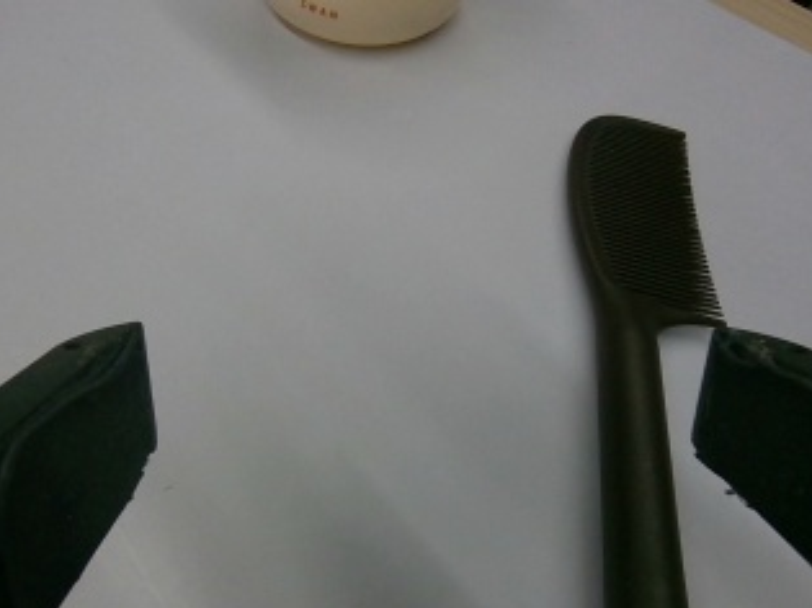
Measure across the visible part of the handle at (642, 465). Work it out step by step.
Physical size ≈ 1.8 cm
Endpoints: (600, 467), (667, 465)
Size in the image = √((667 − 600)² + (467 − 465)²) = 67 px
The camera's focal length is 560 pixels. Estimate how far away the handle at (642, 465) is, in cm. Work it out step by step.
Depth = focal length × physical size / size in the image = 560 × 1.8 / 67 = 15.0 cm
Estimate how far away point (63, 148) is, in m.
0.22
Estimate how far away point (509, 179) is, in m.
0.22
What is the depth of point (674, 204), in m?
0.22
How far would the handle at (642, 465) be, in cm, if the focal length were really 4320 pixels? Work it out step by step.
Depth = focal length × physical size / size in the image = 4320 × 1.8 / 67 = 116.1 cm
